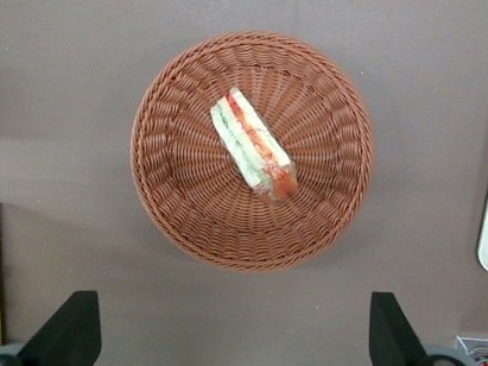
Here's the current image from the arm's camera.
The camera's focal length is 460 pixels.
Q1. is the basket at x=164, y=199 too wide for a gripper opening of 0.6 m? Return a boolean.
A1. False

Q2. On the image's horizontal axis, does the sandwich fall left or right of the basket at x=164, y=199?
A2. right

